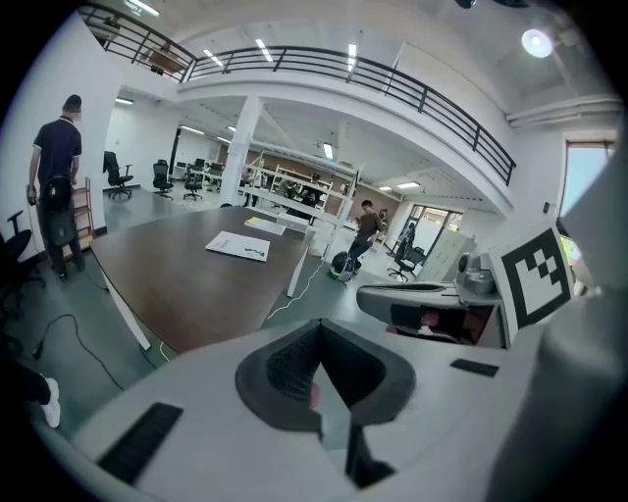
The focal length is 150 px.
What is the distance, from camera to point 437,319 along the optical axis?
95 mm

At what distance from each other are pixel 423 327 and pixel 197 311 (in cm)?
45.2

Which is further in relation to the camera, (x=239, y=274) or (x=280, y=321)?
(x=280, y=321)

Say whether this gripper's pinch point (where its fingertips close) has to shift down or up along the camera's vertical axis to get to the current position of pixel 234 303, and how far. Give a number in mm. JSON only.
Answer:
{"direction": "down", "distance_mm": 104}

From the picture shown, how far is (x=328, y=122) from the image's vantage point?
8.702 feet

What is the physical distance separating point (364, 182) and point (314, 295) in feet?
15.27

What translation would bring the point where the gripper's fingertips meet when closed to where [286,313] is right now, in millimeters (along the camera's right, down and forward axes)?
(-306, 576, 1236)

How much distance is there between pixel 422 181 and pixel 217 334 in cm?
508.9

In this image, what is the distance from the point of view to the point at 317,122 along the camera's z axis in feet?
9.15

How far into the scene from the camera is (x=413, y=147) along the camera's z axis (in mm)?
1921

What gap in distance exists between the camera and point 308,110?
6.505 ft

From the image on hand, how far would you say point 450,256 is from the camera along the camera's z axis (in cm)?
290.9

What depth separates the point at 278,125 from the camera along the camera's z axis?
3.39 m

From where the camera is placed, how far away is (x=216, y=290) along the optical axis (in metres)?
0.39

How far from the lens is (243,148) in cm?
211.4

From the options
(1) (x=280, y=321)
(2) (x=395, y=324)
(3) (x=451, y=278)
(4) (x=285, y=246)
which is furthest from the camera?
(3) (x=451, y=278)

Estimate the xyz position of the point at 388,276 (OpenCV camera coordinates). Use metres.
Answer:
(1.876, 0.769, 3.676)

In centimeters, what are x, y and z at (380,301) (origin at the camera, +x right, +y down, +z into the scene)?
(6.1, 5.2, 13.3)

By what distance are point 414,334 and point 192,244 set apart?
75.1 cm

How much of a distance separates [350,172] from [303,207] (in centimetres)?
102.5

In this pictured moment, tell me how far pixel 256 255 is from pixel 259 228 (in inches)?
14.10

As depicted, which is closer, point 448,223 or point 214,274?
point 214,274

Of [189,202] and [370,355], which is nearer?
[370,355]

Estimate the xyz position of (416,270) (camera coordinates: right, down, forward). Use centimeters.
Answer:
(308.6, 69.0, 409.7)

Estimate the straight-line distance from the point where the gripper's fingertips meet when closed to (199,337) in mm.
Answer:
335

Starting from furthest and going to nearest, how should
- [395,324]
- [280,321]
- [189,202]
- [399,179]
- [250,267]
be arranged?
[399,179]
[189,202]
[280,321]
[250,267]
[395,324]

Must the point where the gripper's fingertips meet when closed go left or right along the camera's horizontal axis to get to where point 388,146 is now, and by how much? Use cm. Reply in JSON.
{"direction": "right", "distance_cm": 154.7}
